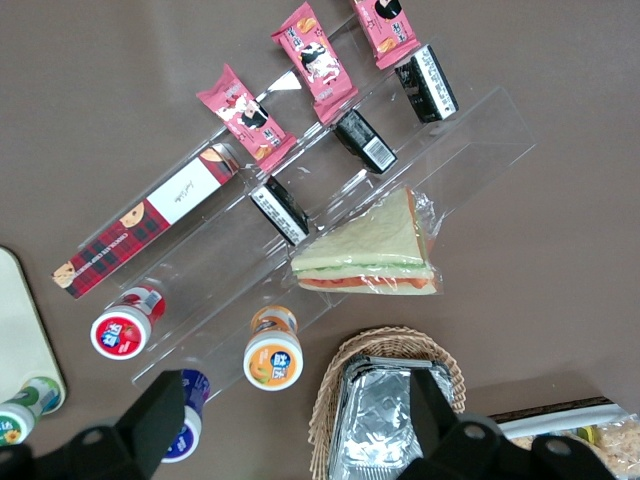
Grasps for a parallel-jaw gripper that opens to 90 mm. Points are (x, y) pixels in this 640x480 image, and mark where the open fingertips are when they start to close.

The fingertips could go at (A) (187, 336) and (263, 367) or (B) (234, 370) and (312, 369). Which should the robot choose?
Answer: B

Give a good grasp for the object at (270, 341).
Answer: [[235, 349], [310, 350]]

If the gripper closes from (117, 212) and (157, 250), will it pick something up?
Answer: Yes

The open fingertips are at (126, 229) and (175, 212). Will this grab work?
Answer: No

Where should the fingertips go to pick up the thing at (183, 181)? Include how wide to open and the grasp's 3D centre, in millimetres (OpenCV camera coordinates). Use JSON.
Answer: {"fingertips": [[132, 200], [169, 240]], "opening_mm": 63, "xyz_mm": [-208, -24, 462]}

